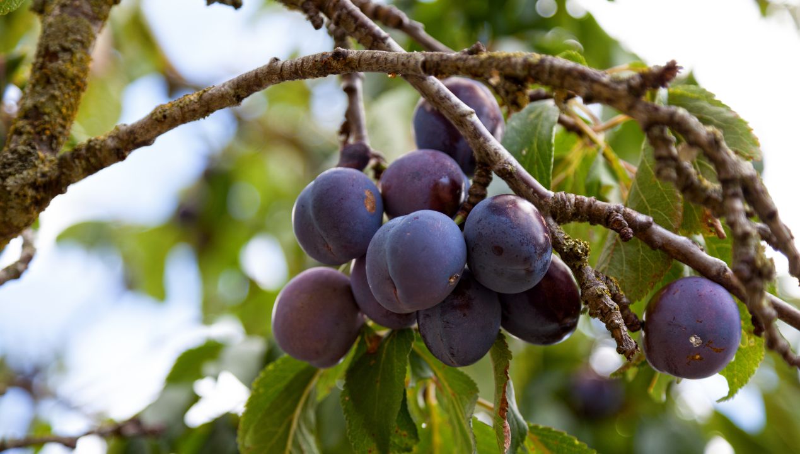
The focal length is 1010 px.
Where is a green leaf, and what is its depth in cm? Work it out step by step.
Pixel: (636, 251)
Edge pixels: (628, 296), (652, 149)
Size in pixels = sqrt((652 - 628)**2 + (296 - 149)**2) = 149 px
Physical size ~ 6.0 cm
Distance = focal length * physical size / size in pixels = 1010 * 6.0 / 149 = 40.7 cm
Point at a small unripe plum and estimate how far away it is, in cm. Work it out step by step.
Pixel: (691, 328)
Edge pixels: (667, 372), (716, 282)
Size in pixels = sqrt((716 - 667)**2 + (372 - 282)**2) = 102 px
Physical size ~ 3.7 cm
Distance = focal length * physical size / size in pixels = 1010 * 3.7 / 102 = 36.6 cm
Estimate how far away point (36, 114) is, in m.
0.415
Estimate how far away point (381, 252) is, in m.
0.373
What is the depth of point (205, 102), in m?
0.382
